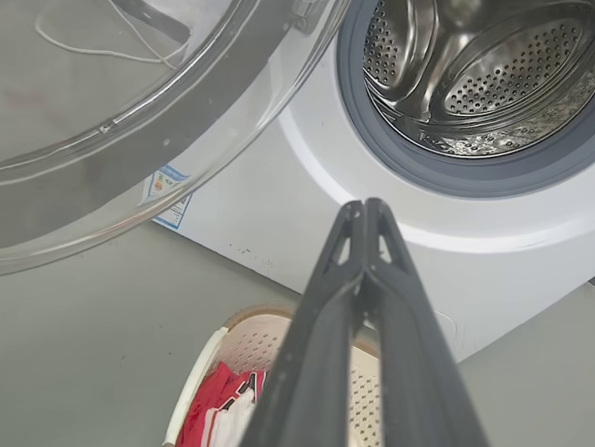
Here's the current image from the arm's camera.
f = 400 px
The 3D distance between the point at (424, 33) and the point at (477, 32) comes to 10.2 cm.
The range from the camera to the point at (557, 185) is 45.7 cm.
In terms of distance to the camera, between the point at (424, 33) and the point at (76, 325) the larger belongs to the point at (424, 33).
The direct distance between the point at (250, 348) and the point at (557, 185) works out to 44.4 cm.
The point at (241, 411) appears at a camera distance of 46.4 cm.
